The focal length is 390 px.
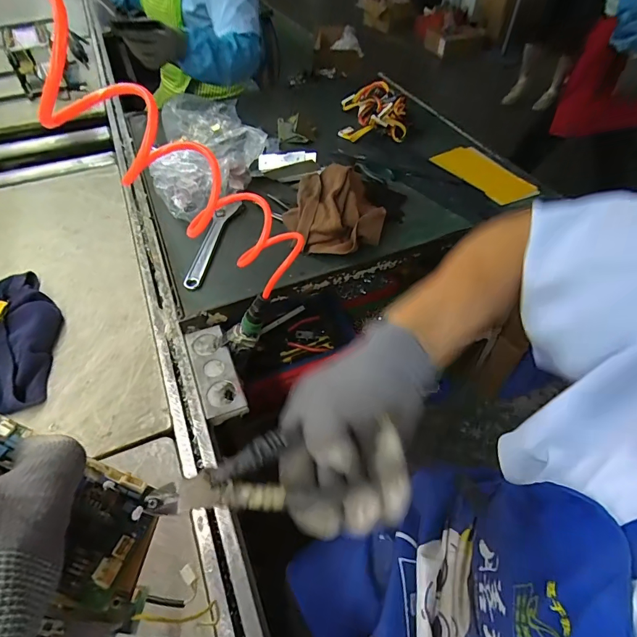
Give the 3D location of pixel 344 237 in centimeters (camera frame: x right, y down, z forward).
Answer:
(4.5, -14.0, 68.5)

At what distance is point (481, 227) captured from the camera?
0.376 meters

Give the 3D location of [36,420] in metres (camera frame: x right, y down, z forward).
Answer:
(-0.364, 0.132, 0.506)

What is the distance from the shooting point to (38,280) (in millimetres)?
679

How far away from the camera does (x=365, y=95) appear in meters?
1.082

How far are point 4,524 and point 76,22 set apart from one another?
2029 mm

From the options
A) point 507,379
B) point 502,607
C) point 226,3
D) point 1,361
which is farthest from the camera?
point 507,379

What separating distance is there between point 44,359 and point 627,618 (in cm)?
64.4

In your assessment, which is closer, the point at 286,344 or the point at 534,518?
the point at 534,518

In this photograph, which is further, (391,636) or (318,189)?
(318,189)

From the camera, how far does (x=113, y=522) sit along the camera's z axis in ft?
0.711

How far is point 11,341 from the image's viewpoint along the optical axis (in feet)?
1.812

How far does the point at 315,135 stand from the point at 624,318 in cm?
88.8

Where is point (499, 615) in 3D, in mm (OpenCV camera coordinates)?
(148, 244, 322)

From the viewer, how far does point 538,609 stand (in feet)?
0.851

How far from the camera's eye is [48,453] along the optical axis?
0.593 feet

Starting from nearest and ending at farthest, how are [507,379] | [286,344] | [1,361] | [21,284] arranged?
1. [1,361]
2. [21,284]
3. [286,344]
4. [507,379]

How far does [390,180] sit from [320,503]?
76.1 cm

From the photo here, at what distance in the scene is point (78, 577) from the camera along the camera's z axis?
0.202 m

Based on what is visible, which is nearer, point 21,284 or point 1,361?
point 1,361

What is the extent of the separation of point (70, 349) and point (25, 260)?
0.250m

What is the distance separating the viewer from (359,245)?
2.252ft

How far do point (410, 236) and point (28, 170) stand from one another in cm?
92.9
